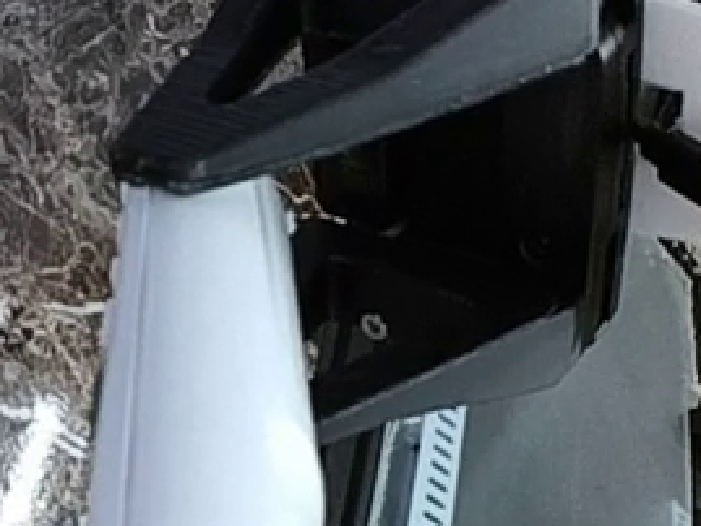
Prompt: What's the depth of the spot at 63,303 in this frame?
(A) 0.366 meters (B) 0.642 meters
Response: A

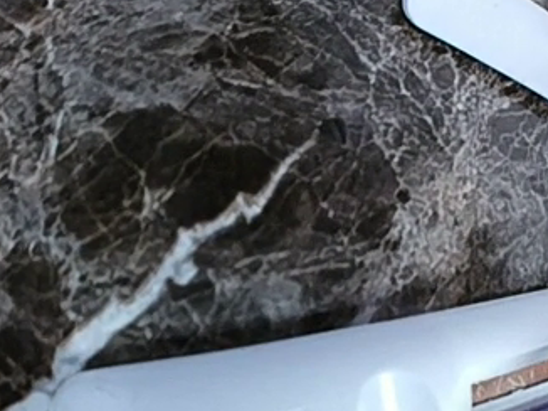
Prompt: What's the depth of the spot at 175,51 in this frame?
(A) 0.105 meters (B) 0.196 meters (C) 0.363 meters (D) 0.674 meters
Response: A

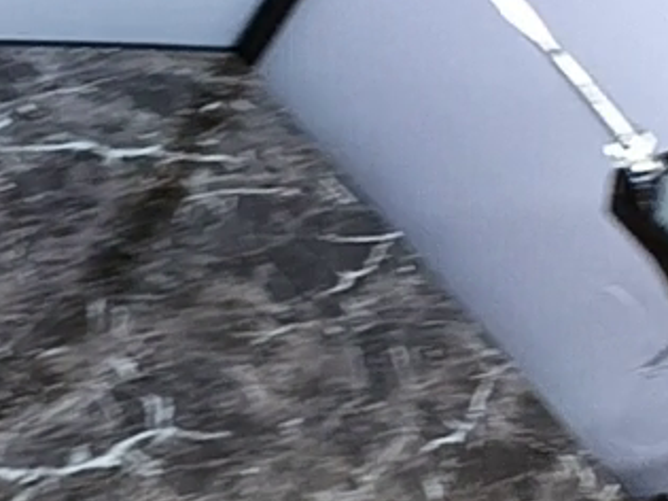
Prompt: What's the depth of the spot at 662,79 in this frame?
(A) 0.654 meters (B) 0.321 meters
Response: A

